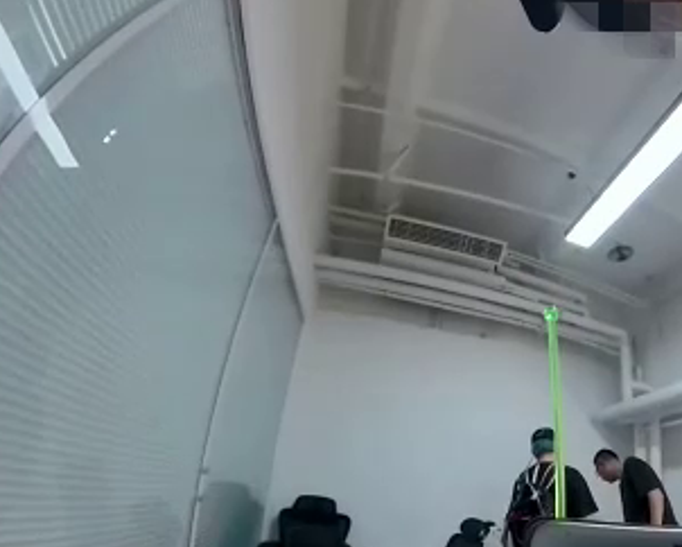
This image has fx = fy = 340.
Question: Find the distance between the surface at (256, 435) and the surface at (518, 181).
Answer: 2.50 metres

Question: What's the as-the-crow-flies distance from the surface at (360, 493) to the surface at (448, 170)?
Answer: 2.52 metres

Question: How far back from the lens is the surface at (245, 281)?
Answer: 1.54 metres

Question: Check whether the distance from the camera to the surface at (123, 317) exceeds 0.51 metres. Write 1 for yes and 0 for no.
Answer: 1

Question: In this image, which is closer: the surface at (448, 170) or the surface at (389, 541)?
Answer: the surface at (389, 541)

